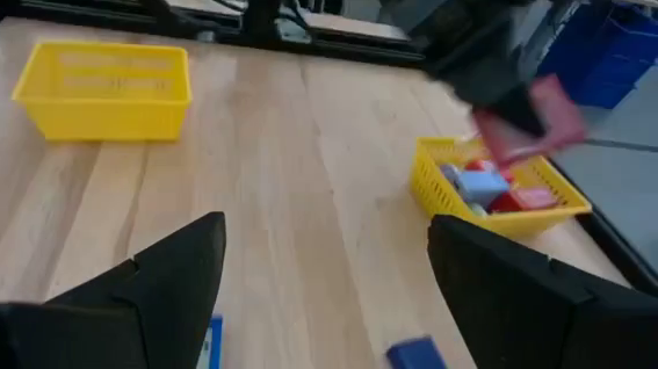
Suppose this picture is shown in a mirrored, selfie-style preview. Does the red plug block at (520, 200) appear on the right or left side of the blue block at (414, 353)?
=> Left
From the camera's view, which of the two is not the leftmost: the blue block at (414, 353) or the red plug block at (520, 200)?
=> The red plug block
